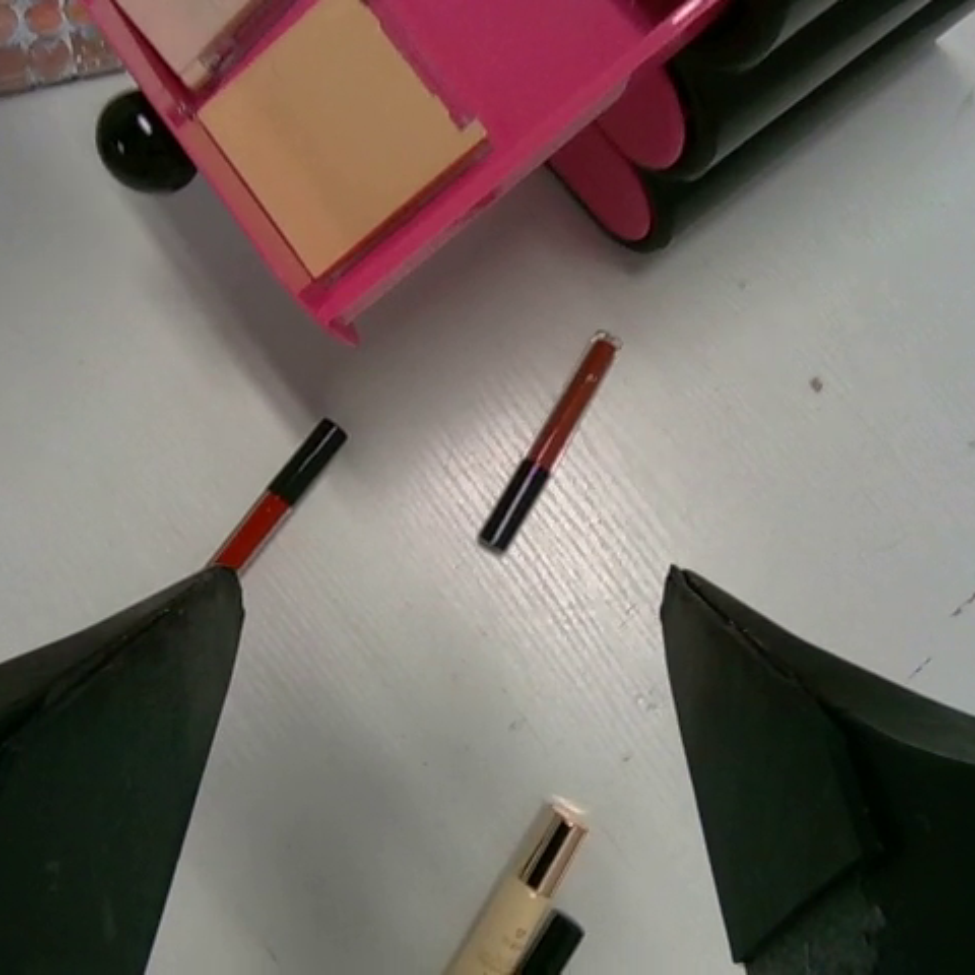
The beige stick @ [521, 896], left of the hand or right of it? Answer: right
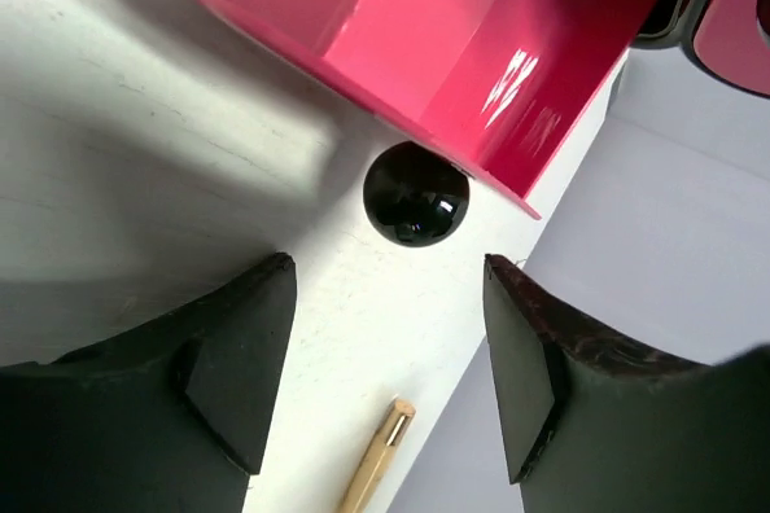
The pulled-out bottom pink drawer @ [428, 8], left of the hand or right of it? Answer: right
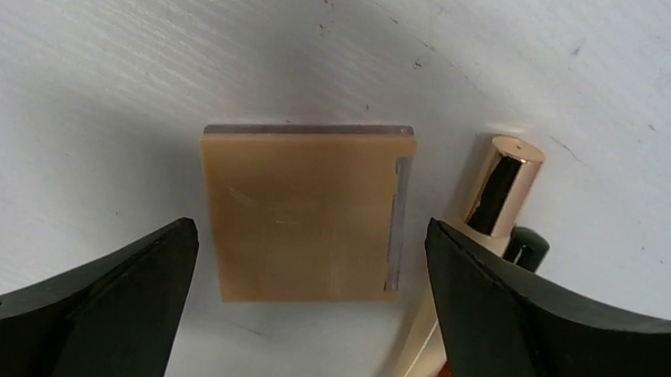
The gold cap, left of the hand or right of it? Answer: right
